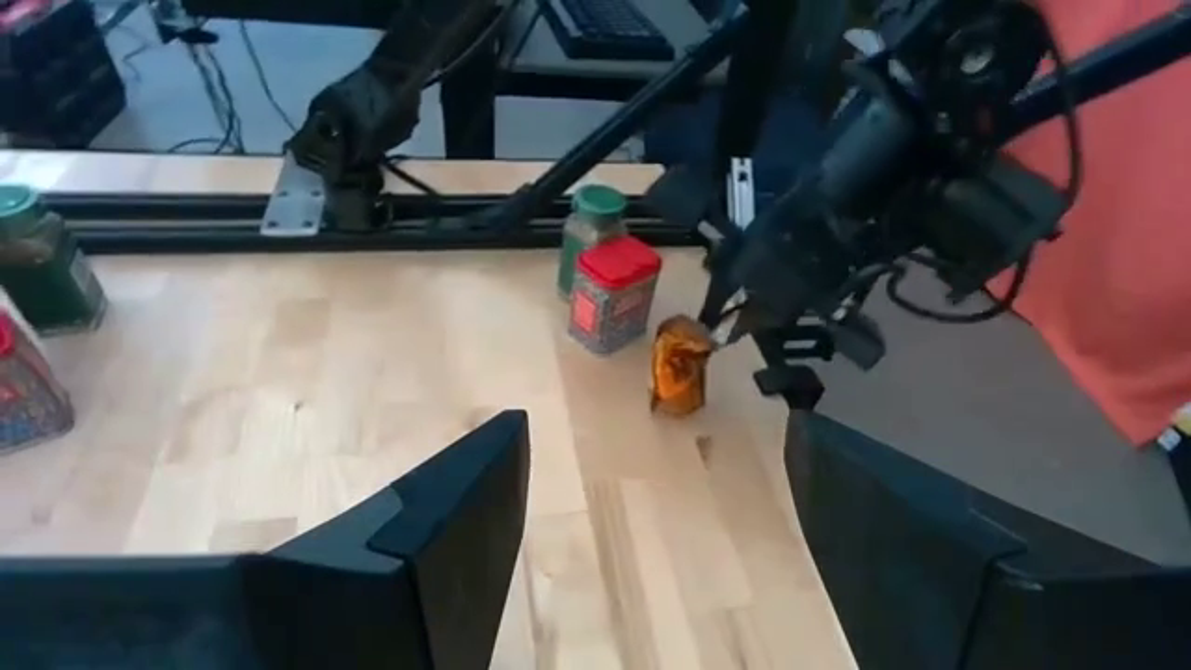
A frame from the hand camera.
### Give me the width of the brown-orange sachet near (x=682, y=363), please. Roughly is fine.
4 centimeters

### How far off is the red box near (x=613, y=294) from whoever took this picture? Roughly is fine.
48 centimeters

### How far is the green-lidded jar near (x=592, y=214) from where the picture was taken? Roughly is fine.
50 centimeters

